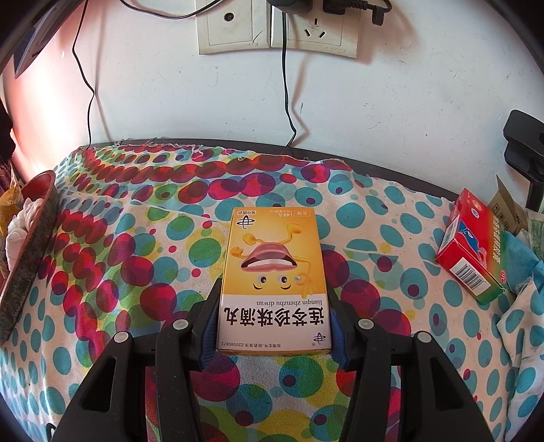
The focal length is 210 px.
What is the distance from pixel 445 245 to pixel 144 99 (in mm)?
432

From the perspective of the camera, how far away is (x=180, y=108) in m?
0.244

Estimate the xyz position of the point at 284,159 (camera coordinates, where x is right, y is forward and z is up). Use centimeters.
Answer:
(1.6, 22.3, 8.1)

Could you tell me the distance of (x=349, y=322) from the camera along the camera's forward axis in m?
0.079

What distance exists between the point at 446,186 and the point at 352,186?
0.181 meters

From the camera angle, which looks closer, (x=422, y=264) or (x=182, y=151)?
(x=422, y=264)

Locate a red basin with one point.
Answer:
(30, 245)

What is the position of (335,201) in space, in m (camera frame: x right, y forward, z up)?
(0.060, 0.185, 0.028)

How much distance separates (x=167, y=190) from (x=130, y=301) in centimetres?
11.7

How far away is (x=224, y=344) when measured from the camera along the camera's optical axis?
8.4 centimetres

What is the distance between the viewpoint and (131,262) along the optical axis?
0.464 feet

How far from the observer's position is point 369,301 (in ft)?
0.419

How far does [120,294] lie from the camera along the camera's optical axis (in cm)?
12.4

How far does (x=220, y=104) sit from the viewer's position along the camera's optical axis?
0.763ft

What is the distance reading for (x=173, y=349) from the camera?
6.1cm

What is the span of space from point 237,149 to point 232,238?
164 mm

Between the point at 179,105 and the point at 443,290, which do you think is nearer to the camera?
the point at 443,290

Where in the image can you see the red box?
(472, 251)

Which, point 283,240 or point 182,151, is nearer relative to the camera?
point 283,240

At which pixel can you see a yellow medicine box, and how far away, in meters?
[273,278], 0.104 meters
